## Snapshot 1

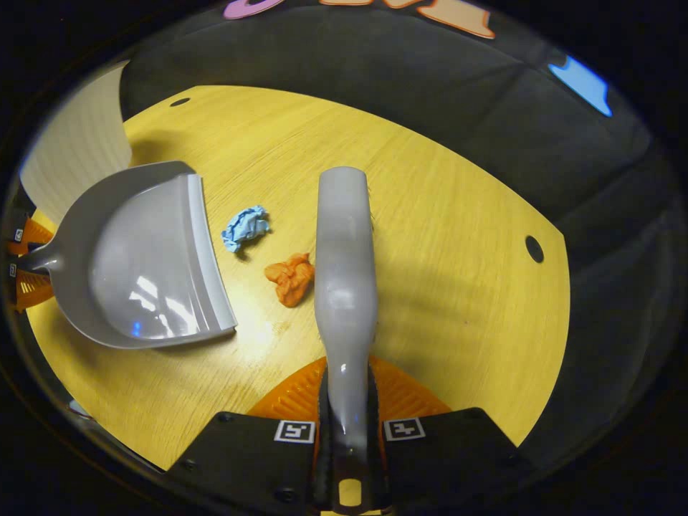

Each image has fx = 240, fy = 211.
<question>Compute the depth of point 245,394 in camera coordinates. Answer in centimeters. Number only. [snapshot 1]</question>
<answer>14.0</answer>
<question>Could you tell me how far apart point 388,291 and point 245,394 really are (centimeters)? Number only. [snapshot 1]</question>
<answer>15.5</answer>
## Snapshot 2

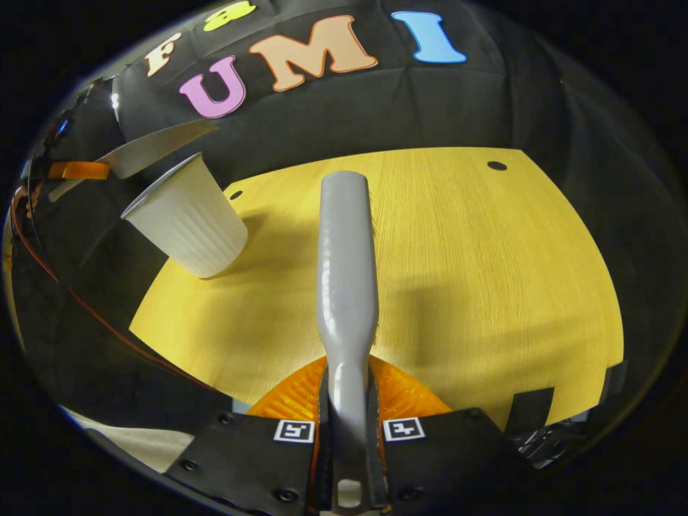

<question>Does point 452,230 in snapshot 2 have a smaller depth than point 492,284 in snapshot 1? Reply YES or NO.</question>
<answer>NO</answer>
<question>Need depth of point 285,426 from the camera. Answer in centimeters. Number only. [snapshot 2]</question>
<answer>5.8</answer>
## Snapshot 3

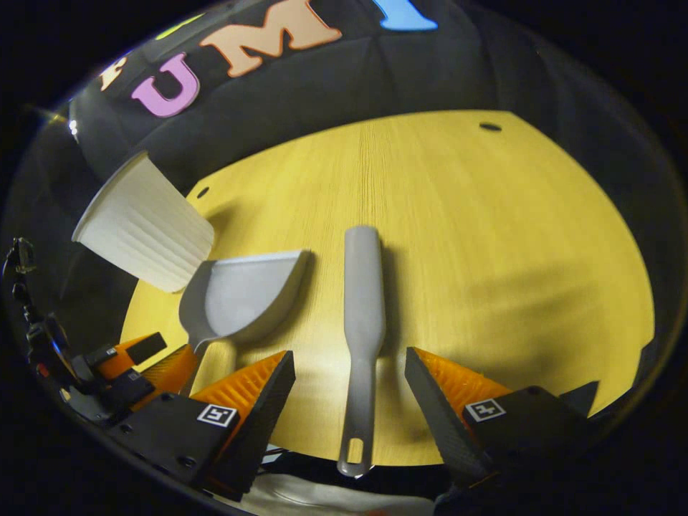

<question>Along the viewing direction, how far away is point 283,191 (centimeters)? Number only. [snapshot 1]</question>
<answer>22.6</answer>
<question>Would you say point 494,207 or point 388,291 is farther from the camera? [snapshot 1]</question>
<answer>point 494,207</answer>
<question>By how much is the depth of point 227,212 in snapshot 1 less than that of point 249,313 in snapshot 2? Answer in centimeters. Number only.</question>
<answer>7.6</answer>
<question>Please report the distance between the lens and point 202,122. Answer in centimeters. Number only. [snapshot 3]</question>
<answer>40.8</answer>
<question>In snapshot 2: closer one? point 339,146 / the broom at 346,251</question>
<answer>broom at 346,251</answer>
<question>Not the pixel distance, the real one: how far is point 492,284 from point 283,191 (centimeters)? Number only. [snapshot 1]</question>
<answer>25.0</answer>
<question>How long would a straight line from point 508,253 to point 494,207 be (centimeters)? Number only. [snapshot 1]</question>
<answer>8.5</answer>
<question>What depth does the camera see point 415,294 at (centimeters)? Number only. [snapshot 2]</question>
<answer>23.9</answer>
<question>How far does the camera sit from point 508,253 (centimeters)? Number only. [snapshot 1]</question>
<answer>25.1</answer>
